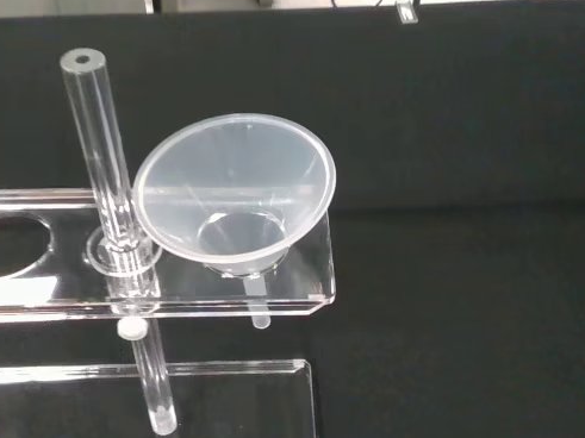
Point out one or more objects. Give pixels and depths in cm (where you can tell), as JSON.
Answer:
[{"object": "upright clear post", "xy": [106, 179]}, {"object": "funnel", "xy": [237, 193], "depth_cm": 35.5}]

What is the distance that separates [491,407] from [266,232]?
0.249 metres

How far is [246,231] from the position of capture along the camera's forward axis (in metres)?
0.343

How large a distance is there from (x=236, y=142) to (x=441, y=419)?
25.7 centimetres

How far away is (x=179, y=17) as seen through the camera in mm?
845

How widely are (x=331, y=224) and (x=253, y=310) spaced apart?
297mm

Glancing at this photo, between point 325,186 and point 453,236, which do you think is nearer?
point 325,186

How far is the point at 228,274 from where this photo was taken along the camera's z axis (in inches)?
12.84

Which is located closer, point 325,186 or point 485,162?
point 325,186

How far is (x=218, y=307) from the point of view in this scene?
1.066 feet

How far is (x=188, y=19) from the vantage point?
33.10 inches

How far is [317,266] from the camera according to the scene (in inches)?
13.34

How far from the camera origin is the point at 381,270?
58.3 cm

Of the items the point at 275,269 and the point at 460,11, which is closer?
the point at 275,269

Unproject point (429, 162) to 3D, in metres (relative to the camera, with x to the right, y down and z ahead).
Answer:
(0.126, -0.052, 0.677)

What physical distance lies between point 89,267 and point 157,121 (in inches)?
15.46

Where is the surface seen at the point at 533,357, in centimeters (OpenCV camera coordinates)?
(17.3, 10.0, 52.9)

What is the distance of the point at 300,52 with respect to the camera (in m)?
0.800
